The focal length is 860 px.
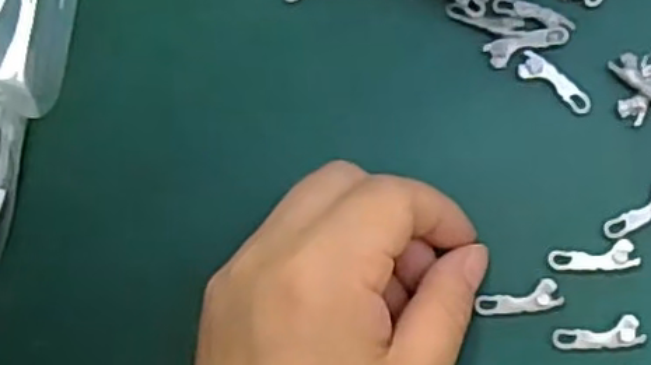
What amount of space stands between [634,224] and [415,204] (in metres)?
0.077

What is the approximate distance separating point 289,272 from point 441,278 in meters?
0.056

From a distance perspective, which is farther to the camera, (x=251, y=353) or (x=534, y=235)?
(x=534, y=235)

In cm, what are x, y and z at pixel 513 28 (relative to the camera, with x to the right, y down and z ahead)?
(6.4, -5.3, 28.7)

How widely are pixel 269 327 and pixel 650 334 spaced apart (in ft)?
0.412

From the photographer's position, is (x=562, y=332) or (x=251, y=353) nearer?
(x=251, y=353)

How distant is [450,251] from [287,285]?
66mm

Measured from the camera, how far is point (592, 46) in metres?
0.282

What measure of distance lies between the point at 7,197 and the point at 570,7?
0.211 m

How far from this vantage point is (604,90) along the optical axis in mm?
281

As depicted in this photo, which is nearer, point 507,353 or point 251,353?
point 251,353

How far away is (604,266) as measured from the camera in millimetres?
275

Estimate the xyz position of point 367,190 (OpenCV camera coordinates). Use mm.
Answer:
(13, 3, 258)

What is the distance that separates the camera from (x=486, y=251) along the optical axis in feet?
0.928

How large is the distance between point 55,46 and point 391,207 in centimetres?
11.7

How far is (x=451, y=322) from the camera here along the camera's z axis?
0.259 m

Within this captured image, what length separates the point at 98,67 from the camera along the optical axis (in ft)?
1.043

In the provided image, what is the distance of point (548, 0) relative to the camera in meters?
0.288

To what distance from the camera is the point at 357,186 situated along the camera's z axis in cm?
26.2

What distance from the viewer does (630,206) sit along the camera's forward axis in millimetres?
276

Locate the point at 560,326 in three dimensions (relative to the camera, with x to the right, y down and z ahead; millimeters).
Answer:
(77, 48, 277)
